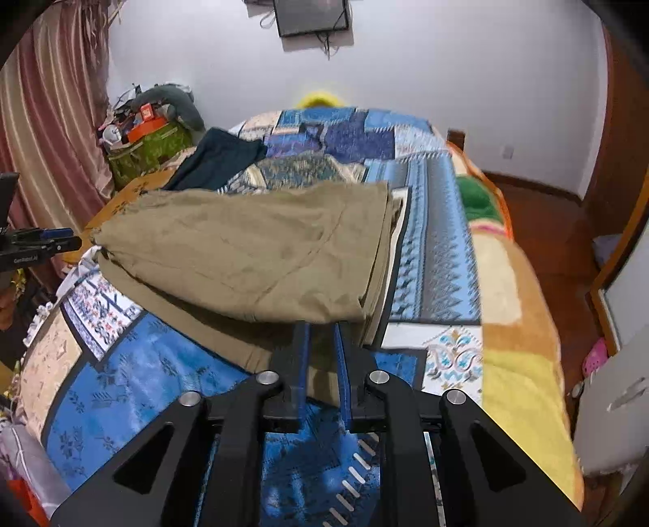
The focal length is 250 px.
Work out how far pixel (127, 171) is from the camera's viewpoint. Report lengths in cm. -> 133.5 centimetres
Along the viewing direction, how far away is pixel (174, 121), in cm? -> 132.4 centimetres
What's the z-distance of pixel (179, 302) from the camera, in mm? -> 174 millimetres
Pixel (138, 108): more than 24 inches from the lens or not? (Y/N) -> Y
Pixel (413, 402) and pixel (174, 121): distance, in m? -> 1.952 metres
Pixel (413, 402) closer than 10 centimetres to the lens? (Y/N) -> Y
